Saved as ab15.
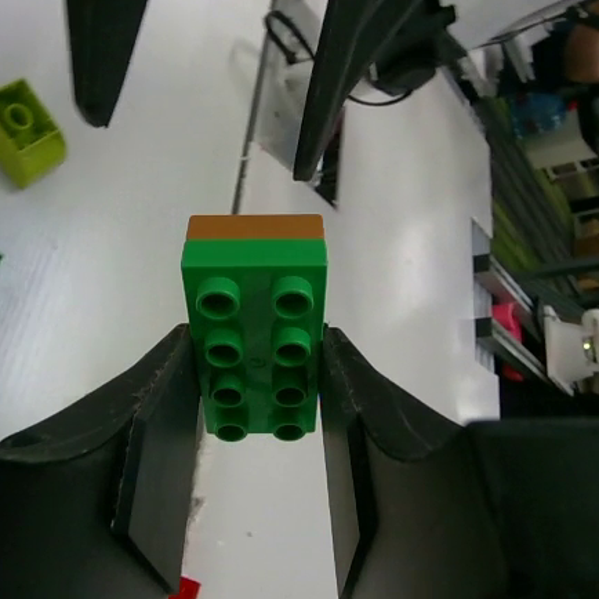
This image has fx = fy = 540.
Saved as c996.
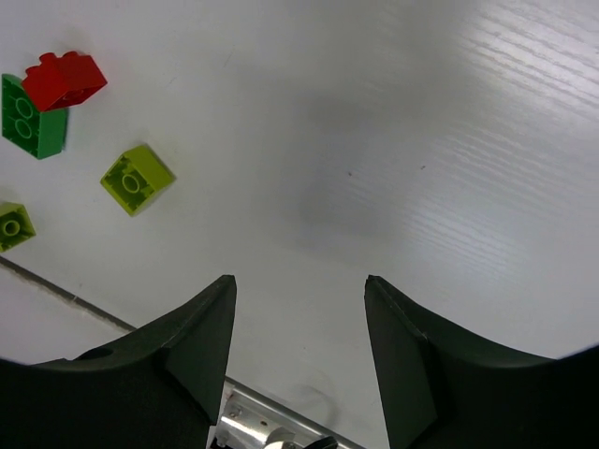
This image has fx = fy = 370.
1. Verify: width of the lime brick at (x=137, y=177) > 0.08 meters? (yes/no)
no
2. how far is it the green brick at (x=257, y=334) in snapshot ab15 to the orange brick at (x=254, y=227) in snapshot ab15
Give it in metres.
0.025 meters
